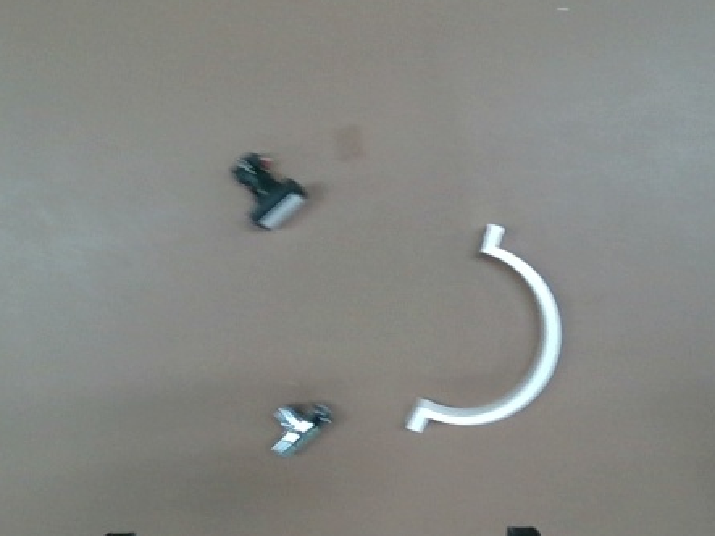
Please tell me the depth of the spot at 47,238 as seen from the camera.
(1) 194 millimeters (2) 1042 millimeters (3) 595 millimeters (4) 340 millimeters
3
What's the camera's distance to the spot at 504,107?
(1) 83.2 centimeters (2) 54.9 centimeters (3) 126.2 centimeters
2
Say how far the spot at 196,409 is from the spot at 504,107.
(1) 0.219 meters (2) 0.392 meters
2
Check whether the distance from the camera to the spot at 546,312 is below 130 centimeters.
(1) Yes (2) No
1
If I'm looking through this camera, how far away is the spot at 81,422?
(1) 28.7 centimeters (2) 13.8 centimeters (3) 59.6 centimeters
3
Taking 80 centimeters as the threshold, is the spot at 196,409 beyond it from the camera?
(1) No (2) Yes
1
